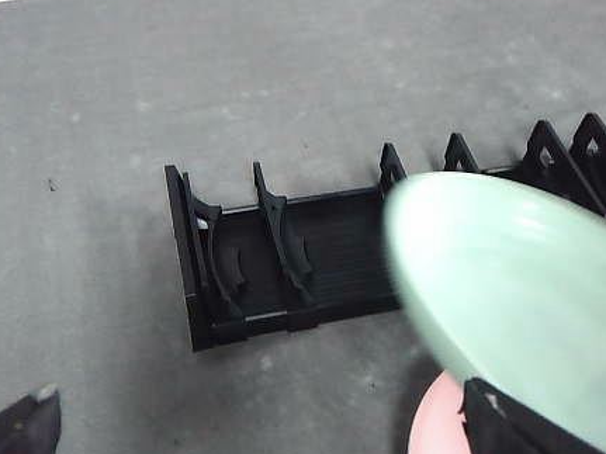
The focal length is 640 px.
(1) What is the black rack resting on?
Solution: A grey surface
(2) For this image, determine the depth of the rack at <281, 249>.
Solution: 50.7 cm.
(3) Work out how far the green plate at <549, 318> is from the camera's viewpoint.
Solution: 34.0 cm.
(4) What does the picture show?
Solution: A pale green plate is near a black slotted rack on a grey surface, with part of a pink plate and dark gripper fingers at the bottom edge.
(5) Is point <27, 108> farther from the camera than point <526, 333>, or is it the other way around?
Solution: Point <27, 108>.
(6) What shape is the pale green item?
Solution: Round, like a disc
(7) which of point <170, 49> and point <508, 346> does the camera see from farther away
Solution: Point <170, 49>.
